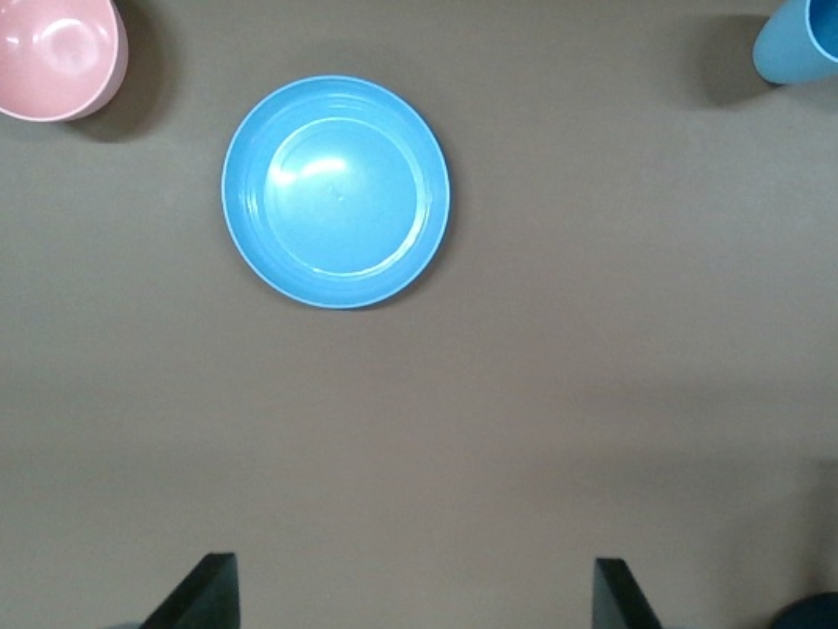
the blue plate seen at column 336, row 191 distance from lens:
54.3 centimetres
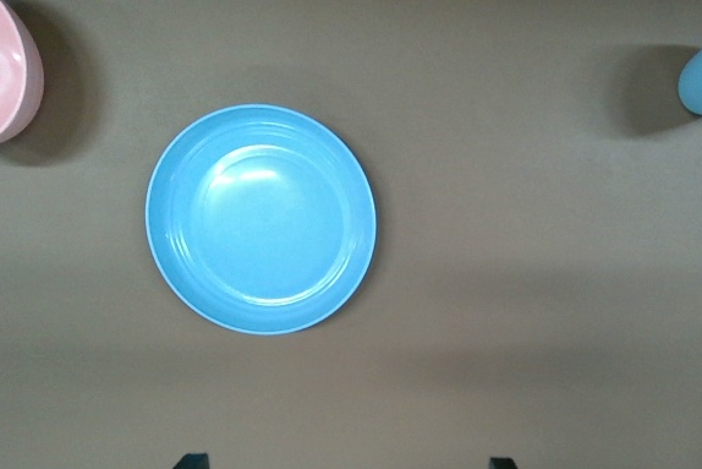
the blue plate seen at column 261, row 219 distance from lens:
42.5 centimetres
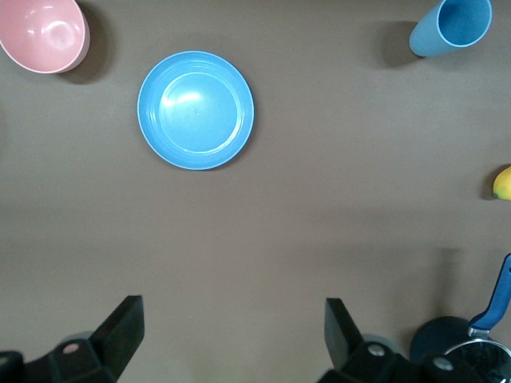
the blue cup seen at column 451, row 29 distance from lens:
50.4 centimetres
